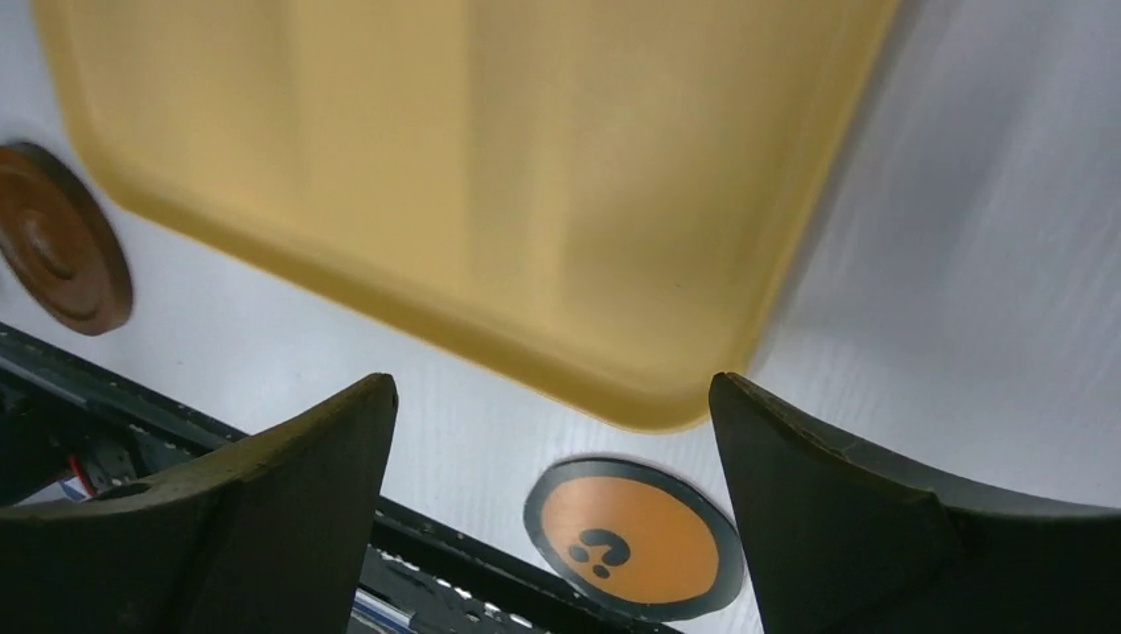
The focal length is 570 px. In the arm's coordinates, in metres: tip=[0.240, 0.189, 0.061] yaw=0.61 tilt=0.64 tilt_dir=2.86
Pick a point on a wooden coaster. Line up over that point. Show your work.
Wooden coaster: pixel (60, 247)
Going straight down, the gripper lands at: (613, 318)
Offset right in the image ≈ -0.322 m
Offset up in the image ≈ -0.013 m (measured in the arm's xy plane; from this camera angle, the point appears above the landing spot)
Image right, in the arm's axes = (cos(yaw), sin(yaw)) = (cos(0.61), sin(0.61)) = (0.820, 0.573)
Image up, in the arm's axes = (-sin(yaw), cos(yaw)) = (-0.573, 0.820)
Move = offset right · image right + offset up · image up = -0.322 · (0.820, 0.573) + (-0.013) · (-0.573, 0.820) = (-0.257, -0.195) m
New position = tip + move = (0.240, 0.189) + (-0.257, -0.195) = (-0.017, -0.006) m
Length of the move = √((-0.257)² + (-0.195)²) = 0.323 m
Lined up before moving (within 0.02 m)? 0.323 ≥ 0.02, so no
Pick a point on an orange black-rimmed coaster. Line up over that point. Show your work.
Orange black-rimmed coaster: pixel (632, 535)
Going straight down, the gripper lands at: (613, 318)
Offset right in the image ≈ 0.009 m
Offset up in the image ≈ -0.095 m
Image right, in the arm's axes = (cos(yaw), sin(yaw)) = (cos(0.61), sin(0.61)) = (0.820, 0.573)
Image up, in the arm's axes = (-sin(yaw), cos(yaw)) = (-0.573, 0.820)
Move = offset right · image right + offset up · image up = 0.009 · (0.820, 0.573) + (-0.095) · (-0.573, 0.820) = (0.062, -0.073) m
New position = tip + move = (0.240, 0.189) + (0.062, -0.073) = (0.302, 0.116) m
Length of the move = √(0.062² + (-0.073)²) = 0.096 m
Lined up before moving (within 0.02 m)? 0.096 ≥ 0.02, so no
